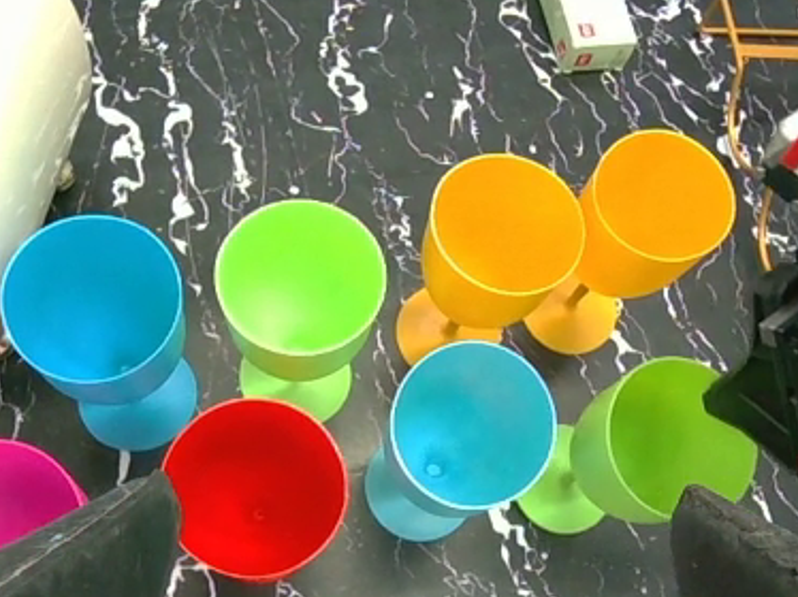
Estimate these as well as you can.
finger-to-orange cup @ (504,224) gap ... 36.1 centimeters
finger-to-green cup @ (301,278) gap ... 33.3 centimeters
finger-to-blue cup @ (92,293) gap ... 35.1 centimeters
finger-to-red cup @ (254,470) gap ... 30.6 centimeters
